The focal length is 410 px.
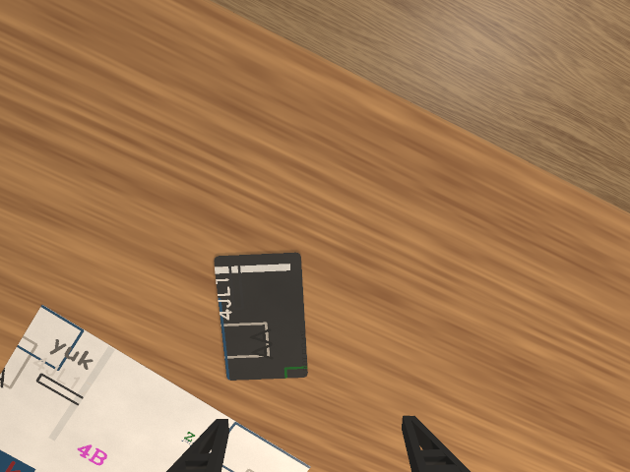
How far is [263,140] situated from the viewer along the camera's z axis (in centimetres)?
23.6

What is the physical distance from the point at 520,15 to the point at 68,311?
48.52 inches

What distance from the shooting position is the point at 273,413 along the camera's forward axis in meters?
0.278

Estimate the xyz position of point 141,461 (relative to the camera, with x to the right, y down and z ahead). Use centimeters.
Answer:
(-12.2, 15.9, 28.7)

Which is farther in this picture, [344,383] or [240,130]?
[344,383]

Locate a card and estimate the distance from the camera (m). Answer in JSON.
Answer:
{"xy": [262, 316], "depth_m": 0.260}

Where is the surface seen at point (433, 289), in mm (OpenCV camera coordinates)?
(74, 34, 257)

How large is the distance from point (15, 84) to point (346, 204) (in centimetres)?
19.9

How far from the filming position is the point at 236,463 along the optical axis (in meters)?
0.287

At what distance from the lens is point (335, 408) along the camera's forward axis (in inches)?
10.90

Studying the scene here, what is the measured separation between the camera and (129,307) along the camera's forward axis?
0.854ft

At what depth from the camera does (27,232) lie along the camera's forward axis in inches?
9.82

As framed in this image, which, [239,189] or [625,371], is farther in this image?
[625,371]

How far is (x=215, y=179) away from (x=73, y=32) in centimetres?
10.8

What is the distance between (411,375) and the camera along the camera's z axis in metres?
0.271

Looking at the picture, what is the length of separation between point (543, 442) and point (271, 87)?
0.969 feet

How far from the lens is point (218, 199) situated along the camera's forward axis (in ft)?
0.801

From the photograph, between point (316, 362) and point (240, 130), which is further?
point (316, 362)
